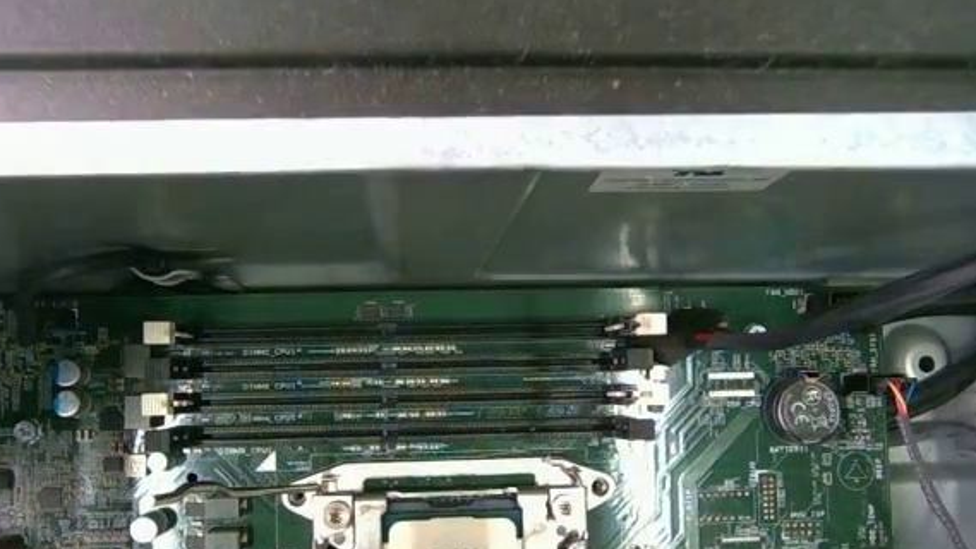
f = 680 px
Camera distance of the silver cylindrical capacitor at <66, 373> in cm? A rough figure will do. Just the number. 20
